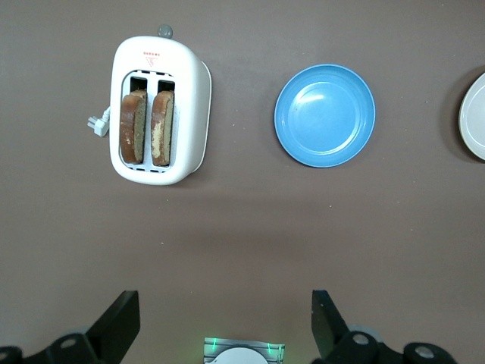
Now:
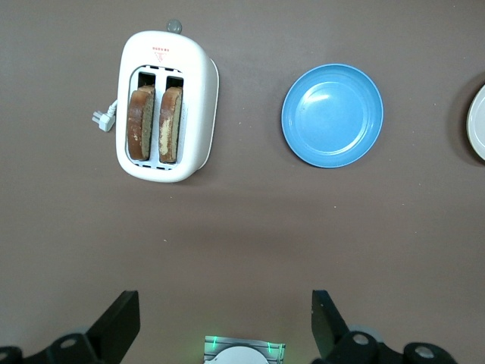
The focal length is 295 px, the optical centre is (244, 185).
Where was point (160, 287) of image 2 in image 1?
[158, 290]
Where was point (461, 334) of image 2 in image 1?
[461, 331]
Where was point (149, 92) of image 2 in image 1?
[141, 96]
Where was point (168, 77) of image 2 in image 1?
[160, 81]
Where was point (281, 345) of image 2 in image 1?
[281, 346]
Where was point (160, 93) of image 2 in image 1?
[151, 97]
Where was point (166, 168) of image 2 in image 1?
[160, 171]
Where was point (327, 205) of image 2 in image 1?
[323, 204]
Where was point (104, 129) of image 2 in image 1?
[100, 134]
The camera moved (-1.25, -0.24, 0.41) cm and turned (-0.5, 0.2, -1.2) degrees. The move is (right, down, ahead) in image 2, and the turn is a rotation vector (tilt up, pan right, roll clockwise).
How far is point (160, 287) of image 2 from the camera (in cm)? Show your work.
In image 1: (158, 290)
Lens distortion: small
Corrected for the turn = (158, 290) rotated by (0.5, -0.2, 1.2) degrees = (155, 285)
Shift in x = 155 - 160 = -5 px, too small to triangulate
Depth by eye ≈ 67.8 cm
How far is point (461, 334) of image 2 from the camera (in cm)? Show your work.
In image 1: (461, 331)
Lens distortion: small
Corrected for the turn = (461, 331) rotated by (0.5, -0.2, 1.2) degrees = (455, 332)
Shift in x = 455 - 461 = -6 px, too small to triangulate
Depth by eye ≈ 69.9 cm
